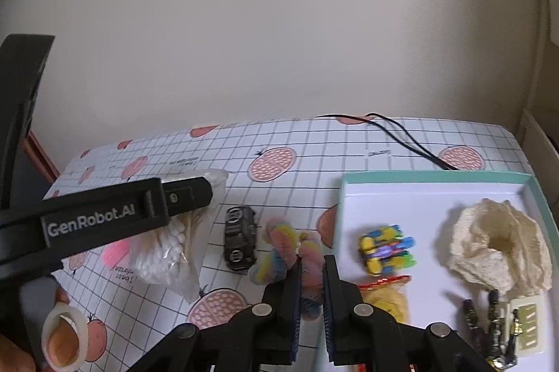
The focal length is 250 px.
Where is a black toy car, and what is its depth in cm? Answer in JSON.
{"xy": [239, 242], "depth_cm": 23.2}
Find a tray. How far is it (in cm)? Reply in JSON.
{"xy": [422, 201], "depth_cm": 24.1}
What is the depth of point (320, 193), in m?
0.284
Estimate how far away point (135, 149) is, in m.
0.461
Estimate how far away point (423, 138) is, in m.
0.317
